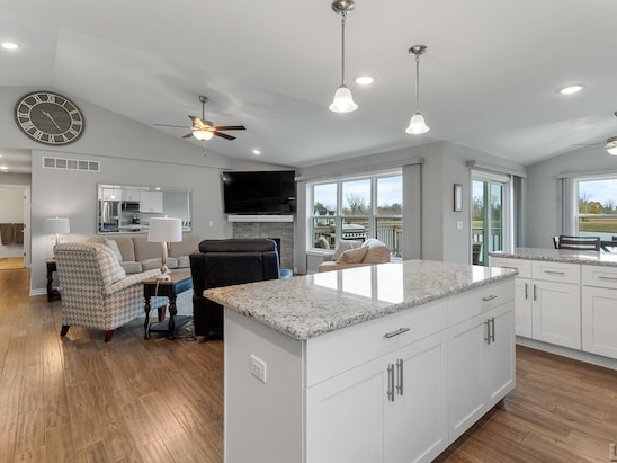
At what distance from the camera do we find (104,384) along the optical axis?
2.55m

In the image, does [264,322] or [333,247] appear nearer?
[264,322]

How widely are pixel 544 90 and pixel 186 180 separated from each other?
6387 millimetres

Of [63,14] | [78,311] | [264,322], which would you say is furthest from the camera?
[78,311]

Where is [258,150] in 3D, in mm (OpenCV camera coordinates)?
(-989, -1638, 6827)

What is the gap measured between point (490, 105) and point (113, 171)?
632cm

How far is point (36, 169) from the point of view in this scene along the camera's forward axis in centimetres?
580

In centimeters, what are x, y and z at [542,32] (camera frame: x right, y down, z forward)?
(150, -127, 204)

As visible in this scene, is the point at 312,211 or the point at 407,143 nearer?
the point at 407,143

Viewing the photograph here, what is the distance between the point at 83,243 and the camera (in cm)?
335

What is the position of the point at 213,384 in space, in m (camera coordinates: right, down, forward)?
(-0.69, 1.12, 2.52)

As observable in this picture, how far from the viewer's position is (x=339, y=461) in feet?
3.88

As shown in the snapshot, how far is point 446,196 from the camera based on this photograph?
4.80 meters

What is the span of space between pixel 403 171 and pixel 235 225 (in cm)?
417

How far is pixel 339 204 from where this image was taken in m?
6.95

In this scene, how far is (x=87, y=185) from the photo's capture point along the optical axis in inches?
246

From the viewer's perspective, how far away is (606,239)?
6040mm

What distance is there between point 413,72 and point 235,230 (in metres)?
5.89

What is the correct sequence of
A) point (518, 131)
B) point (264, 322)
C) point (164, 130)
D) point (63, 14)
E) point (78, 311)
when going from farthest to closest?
1. point (164, 130)
2. point (518, 131)
3. point (78, 311)
4. point (63, 14)
5. point (264, 322)

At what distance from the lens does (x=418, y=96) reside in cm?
310

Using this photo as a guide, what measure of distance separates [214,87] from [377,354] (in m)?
4.21

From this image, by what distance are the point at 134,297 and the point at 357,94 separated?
10.0 feet

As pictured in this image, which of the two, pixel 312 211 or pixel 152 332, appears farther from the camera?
pixel 312 211
